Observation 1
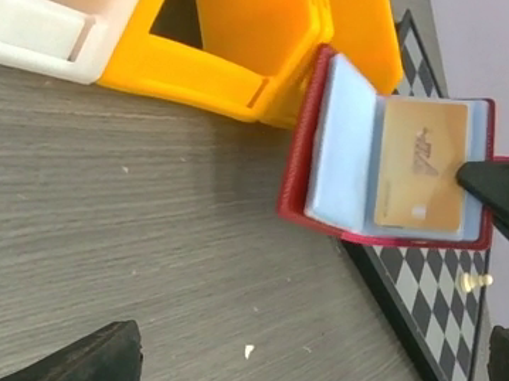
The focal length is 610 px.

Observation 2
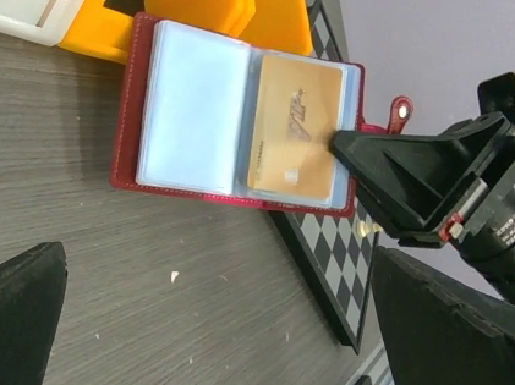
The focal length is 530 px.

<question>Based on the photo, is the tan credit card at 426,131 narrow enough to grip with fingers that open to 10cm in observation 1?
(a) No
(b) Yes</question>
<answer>(b) Yes</answer>
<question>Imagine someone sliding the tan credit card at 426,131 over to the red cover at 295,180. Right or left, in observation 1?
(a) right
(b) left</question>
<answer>(b) left</answer>
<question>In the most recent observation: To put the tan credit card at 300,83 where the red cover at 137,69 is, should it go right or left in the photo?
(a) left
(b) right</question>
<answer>(a) left</answer>
